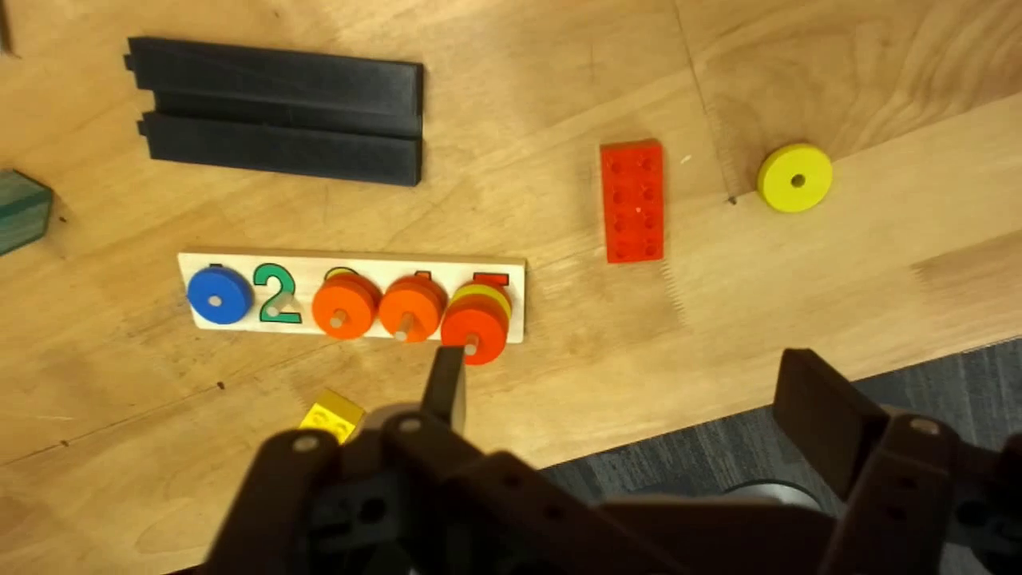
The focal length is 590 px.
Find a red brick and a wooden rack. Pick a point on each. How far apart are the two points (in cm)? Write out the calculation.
Red brick: pixel (633, 202), depth ≈ 31.2 cm
Wooden rack: pixel (515, 307), depth ≈ 35.2 cm
Offset in the image plane ≈ 8.5 cm
Depth offset = 35.2 - 31.2 = 4.0 cm
Straight-line distance = √(offset in the image plane² + depth offset²) = √(8.5² + 4.0²) = 9.4 cm
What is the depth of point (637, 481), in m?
1.25
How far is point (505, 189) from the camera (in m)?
0.33
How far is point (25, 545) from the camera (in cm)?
49.7
